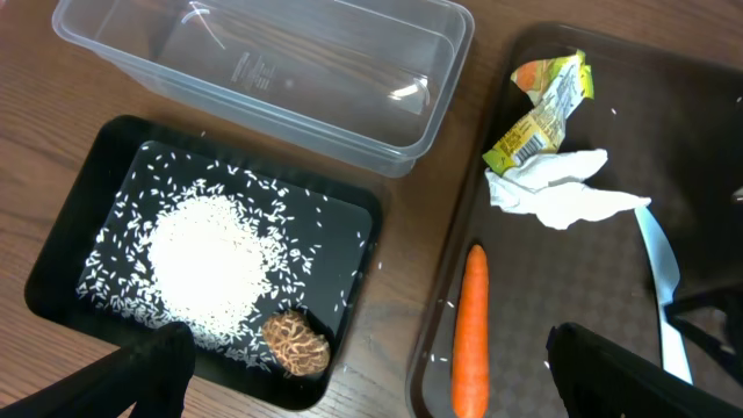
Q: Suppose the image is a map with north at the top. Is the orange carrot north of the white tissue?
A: no
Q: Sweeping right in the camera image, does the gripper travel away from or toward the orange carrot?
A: toward
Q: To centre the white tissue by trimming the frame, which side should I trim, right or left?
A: left
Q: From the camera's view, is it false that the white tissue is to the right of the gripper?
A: no
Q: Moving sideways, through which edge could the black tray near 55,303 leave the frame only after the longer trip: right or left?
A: right
